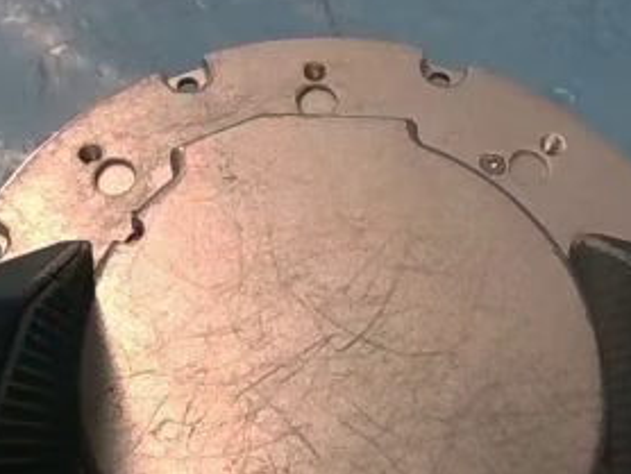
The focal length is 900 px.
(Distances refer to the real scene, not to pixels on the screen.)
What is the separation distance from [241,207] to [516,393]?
0.118 feet

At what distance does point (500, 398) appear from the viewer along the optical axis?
93 mm

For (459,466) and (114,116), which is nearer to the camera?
(459,466)

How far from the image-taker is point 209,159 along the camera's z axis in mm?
107

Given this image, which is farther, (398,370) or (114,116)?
(114,116)

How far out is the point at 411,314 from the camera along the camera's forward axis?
9.7 cm

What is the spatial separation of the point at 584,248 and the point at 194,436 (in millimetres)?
47

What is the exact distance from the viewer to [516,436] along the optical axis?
9.2cm

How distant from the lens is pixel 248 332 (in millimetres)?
96

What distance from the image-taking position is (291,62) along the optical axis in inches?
4.71

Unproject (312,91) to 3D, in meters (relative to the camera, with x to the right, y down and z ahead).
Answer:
(0.000, -0.019, 0.117)

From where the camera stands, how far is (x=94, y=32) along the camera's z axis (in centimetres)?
17.6

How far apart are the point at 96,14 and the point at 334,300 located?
106 millimetres

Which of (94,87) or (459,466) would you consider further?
(94,87)

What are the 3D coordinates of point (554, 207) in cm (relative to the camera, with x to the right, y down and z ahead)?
(2.8, -0.4, 11.0)

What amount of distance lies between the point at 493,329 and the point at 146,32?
0.107 m

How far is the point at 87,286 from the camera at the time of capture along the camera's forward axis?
0.097 m

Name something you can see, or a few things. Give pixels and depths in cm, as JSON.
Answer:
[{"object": "motor housing", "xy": [312, 112], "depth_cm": 11.4}]
